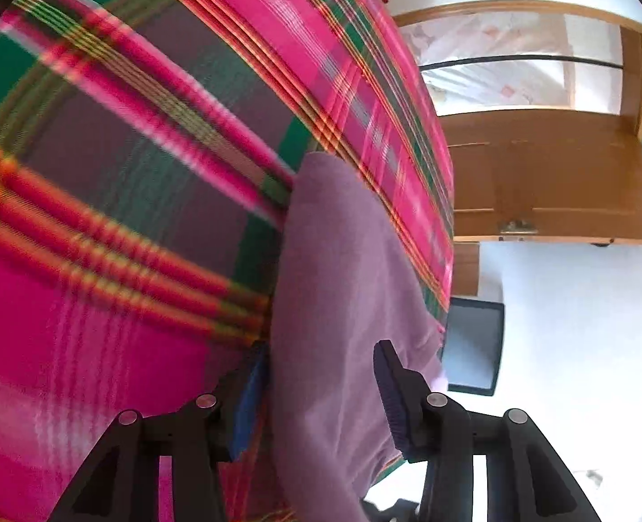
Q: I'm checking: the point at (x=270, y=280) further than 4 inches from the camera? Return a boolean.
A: True
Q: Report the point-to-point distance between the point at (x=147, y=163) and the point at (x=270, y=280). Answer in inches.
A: 3.5 inches
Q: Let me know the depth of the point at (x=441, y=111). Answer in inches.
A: 62.3 inches
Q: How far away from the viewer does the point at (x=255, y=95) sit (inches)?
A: 5.4 inches
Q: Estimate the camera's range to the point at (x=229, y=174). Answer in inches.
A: 5.0 inches
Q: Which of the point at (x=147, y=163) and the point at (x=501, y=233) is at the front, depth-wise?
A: The point at (x=147, y=163)
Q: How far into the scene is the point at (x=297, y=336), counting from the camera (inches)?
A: 5.1 inches
